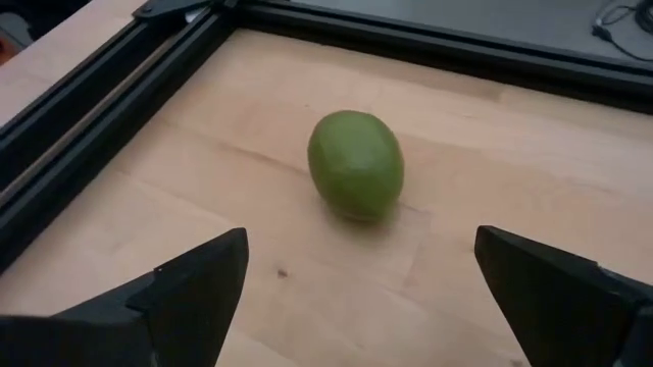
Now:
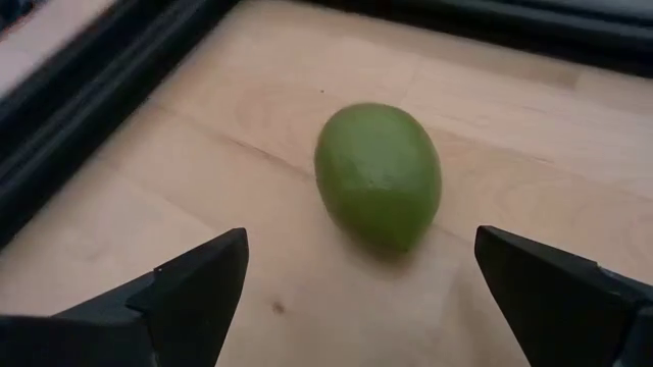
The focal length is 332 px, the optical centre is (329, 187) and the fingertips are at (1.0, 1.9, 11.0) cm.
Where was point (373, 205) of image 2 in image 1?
[355, 181]
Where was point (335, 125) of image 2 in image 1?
[324, 125]
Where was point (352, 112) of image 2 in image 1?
[336, 116]
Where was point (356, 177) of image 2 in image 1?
[341, 161]
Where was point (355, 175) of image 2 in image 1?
[340, 160]
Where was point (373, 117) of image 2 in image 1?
[352, 119]
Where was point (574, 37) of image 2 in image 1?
[497, 63]
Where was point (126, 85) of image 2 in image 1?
[137, 101]
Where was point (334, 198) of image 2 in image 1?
[323, 178]
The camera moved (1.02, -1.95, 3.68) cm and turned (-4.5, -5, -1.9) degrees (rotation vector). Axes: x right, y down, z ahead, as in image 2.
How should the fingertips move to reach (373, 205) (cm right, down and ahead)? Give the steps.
Match in image 1: (355, 181)
Lens distortion: small
Corrected for the turn = (355, 181) rotated by (4.5, 5, 1.9) degrees = (385, 156)
Parallax in y = 156 - 205 = -49 px
Pixels from centre = 156 - 187 = -31 px
Depth = (focal length · move down - pixels from centre · move ahead) / parallax = (332 · (-1.95) - (-31) · 3.68) / (-49) = (-647.4 - (-114.08)) / (-49) = -533.32 / (-49) = 10.9 cm
Right of the camera = (x - centre x) · depth / focal length = (373 - 329) · 10.9 / 332 = 1.4 cm
Down from the camera = (y - centre y) · depth / focal length = (205 - 187) · 10.9 / 332 = 0.6 cm
From the fingertips = (right, down, depth) - fingertips = (1.4, 0.6, 10.9) - (1.0, 1.9, 11.0) = (0.4, -1.3, -0.1) cm
Would the fingertips close on that exact spot? maybe
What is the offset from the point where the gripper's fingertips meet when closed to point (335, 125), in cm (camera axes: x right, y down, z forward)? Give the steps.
Match in image 1: (324, 125)
Lens distortion: small
Corrected for the turn = (324, 125) rotated by (4.5, 5, 1.9) degrees = (356, 98)
Parallax in y = 98 - 125 = -27 px
Pixels from centre = 98 - 187 = -89 px
Depth = (focal length · move down - pixels from centre · move ahead) / parallax = (332 · (-1.95) - (-89) · 3.68) / (-27) = (-647.4 - (-327.52)) / (-27) = -319.88 / (-27) = 11.8 cm
Right of the camera = (x - centre x) · depth / focal length = (335 - 329) · 11.8 / 332 = 0.2 cm
Down from the camera = (y - centre y) · depth / focal length = (125 - 187) · 11.8 / 332 = -2.2 cm
From the fingertips = (right, down, depth) - fingertips = (0.2, -2.2, 11.8) - (1.0, 1.9, 11.0) = (-0.8, -4.1, 0.8) cm
Would the fingertips close on that exact spot? no
